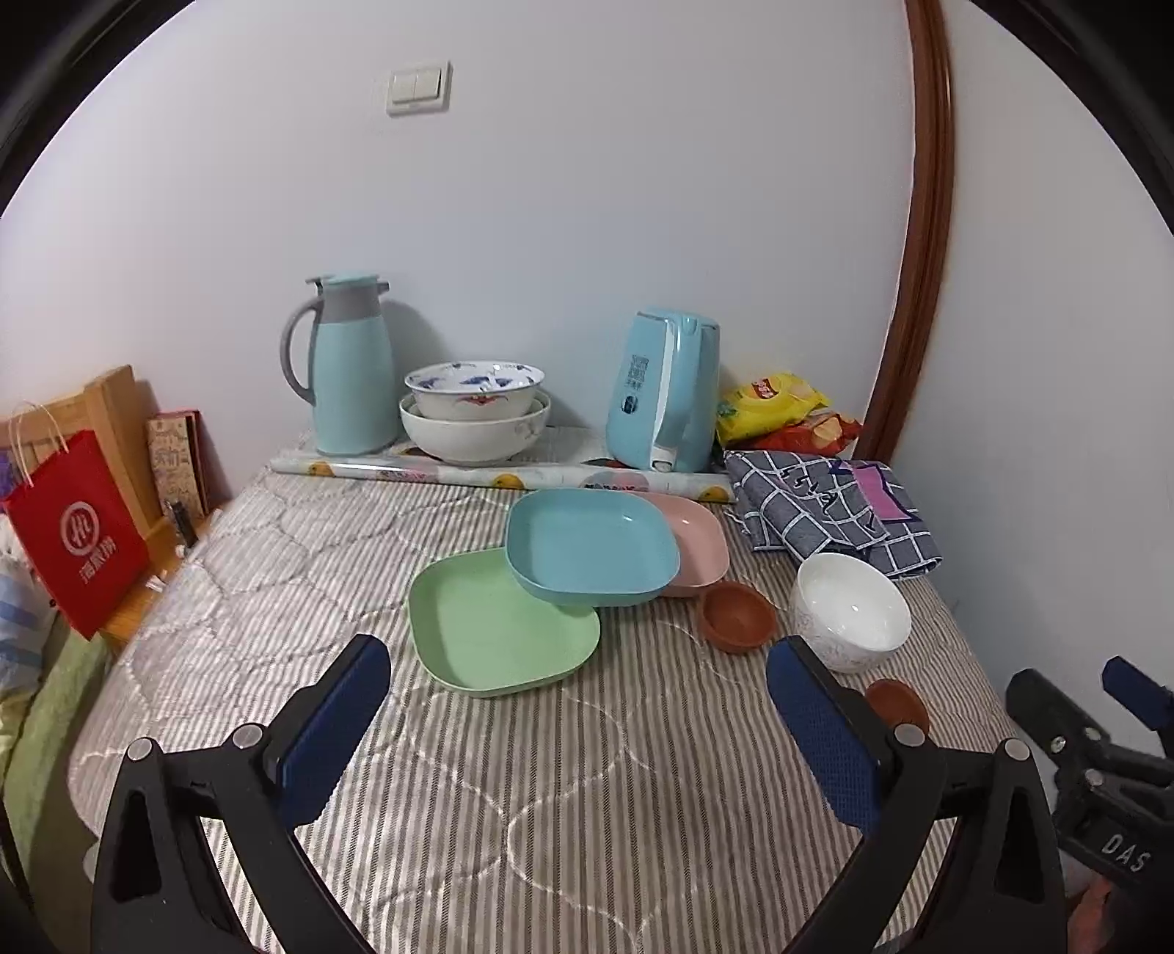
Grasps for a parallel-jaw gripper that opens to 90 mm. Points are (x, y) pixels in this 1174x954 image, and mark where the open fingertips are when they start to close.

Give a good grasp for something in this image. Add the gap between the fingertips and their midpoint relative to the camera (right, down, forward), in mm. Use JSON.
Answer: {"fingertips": [[514, 722], [524, 674]], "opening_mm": 42, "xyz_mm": [-43, 133, 299]}

